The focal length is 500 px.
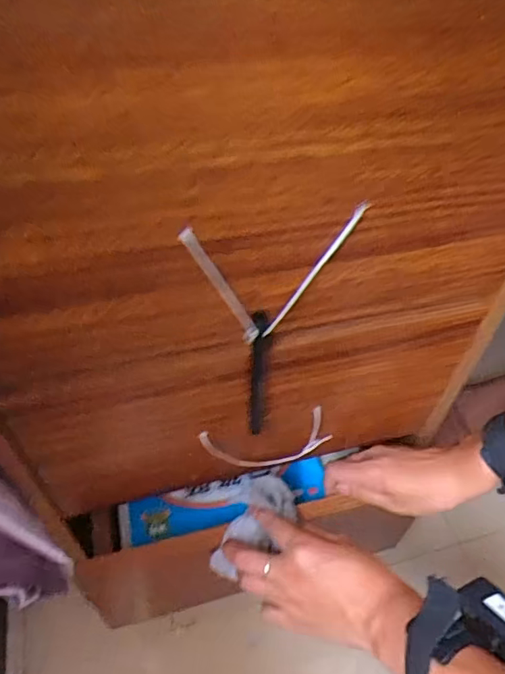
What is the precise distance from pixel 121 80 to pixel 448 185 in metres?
0.177

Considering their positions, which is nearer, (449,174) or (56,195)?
(56,195)

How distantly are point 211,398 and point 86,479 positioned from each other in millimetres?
125

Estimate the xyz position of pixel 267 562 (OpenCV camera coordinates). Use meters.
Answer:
(0.012, 0.179, 0.400)

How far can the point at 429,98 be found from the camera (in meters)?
0.230

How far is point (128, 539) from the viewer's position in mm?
498

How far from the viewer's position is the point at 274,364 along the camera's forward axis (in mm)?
352

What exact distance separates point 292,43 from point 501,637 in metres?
0.364

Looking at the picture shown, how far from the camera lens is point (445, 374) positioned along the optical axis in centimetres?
42.8

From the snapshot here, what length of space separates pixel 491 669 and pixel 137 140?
0.335m

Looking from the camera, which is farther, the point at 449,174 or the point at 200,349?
the point at 200,349

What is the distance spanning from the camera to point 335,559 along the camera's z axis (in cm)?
38.4

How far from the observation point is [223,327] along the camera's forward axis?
30.8 centimetres

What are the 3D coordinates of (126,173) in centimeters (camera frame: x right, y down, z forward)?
(-5.4, -7.0, 21.6)

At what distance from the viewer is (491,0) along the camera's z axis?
8.00 inches

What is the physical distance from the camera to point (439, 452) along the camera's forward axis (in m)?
0.447

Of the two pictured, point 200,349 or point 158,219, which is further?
point 200,349

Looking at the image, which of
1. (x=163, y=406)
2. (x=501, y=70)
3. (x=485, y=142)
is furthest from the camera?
(x=163, y=406)

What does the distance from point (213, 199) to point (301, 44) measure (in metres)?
0.074

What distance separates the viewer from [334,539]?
1.332 ft

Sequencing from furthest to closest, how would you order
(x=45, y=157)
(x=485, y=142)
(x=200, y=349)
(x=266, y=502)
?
(x=266, y=502) → (x=200, y=349) → (x=485, y=142) → (x=45, y=157)

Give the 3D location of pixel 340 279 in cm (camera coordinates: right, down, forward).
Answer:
(5.3, -3.5, 30.5)

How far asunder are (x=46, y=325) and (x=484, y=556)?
2.413 ft
